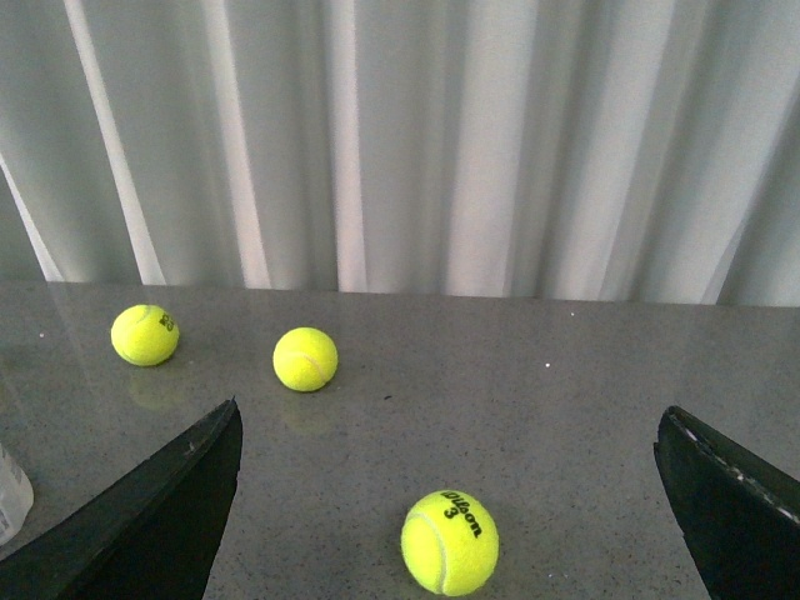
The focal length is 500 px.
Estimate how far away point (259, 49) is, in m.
0.57
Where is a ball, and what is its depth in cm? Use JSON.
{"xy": [448, 540], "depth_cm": 32.1}
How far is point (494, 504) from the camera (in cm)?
41.1
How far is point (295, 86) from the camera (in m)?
0.61
